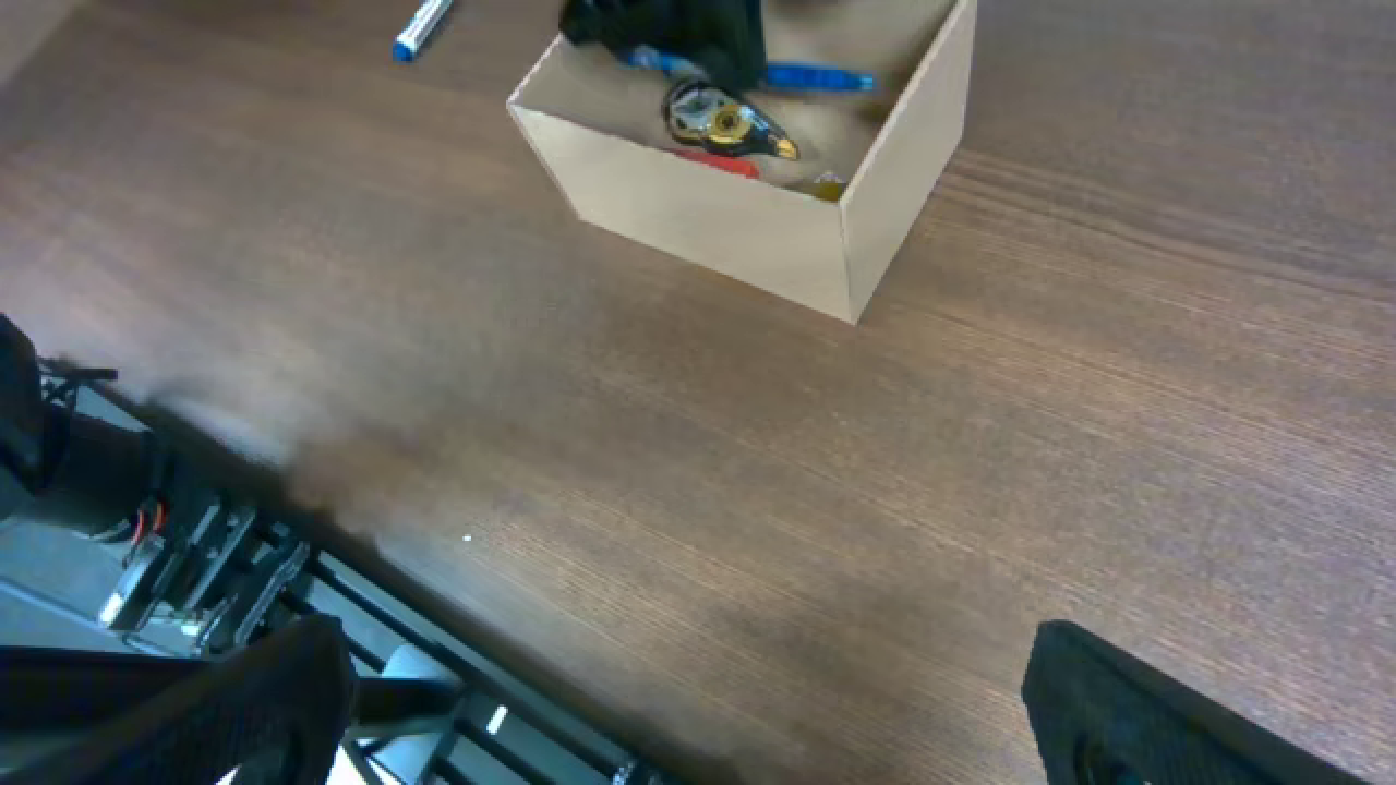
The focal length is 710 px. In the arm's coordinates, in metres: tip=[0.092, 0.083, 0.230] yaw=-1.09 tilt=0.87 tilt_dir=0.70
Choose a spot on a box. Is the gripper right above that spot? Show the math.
Box: pixel (808, 247)
Spot straight below the gripper: (830, 684)
Offset right in the picture ~ 0.008 m (as if seen from straight overhead; perspective puts the point's pixel left of the landing spot)
Offset up in the picture ~ 0.185 m
Picture right, in the arm's axes = (cos(yaw), sin(yaw)) = (cos(-1.09), sin(-1.09)) = (0.462, -0.887)
Picture up, in the arm's axes = (-sin(yaw), cos(yaw)) = (0.887, 0.462)
Move = offset right * picture right + offset up * picture up = 0.008 * (0.462, -0.887) + 0.185 * (0.887, 0.462) = (0.168, 0.078) m
Goal = tip + move = (0.092, 0.083) + (0.168, 0.078) = (0.260, 0.161) m
Length of the move = sqrt(0.168**2 + 0.078**2) = 0.185 m
Lined up (within 0.02 m)? 0.185 >= 0.02, so no
